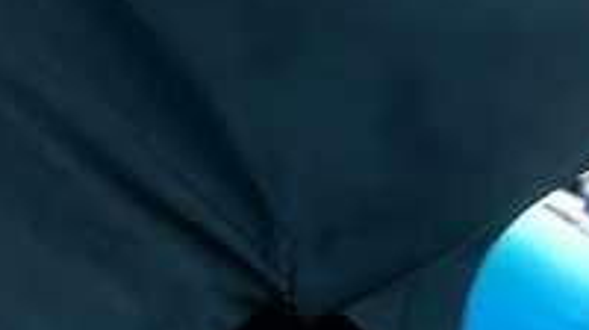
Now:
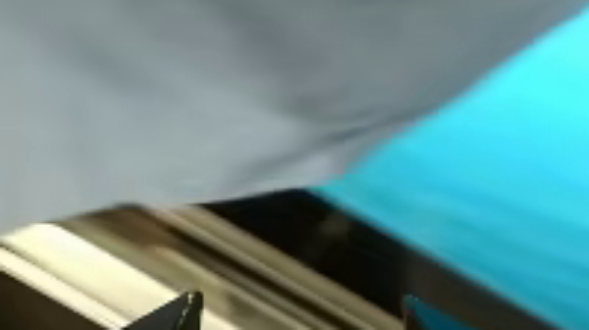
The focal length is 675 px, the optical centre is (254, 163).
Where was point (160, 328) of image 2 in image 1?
on the gripper
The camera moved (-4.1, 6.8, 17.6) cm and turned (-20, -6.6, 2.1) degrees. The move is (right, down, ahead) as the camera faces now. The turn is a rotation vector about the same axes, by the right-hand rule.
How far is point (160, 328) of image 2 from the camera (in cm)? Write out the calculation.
Same point in image 1: it moves with the camera, so can't triangulate
Depth ≈ 13.6 cm
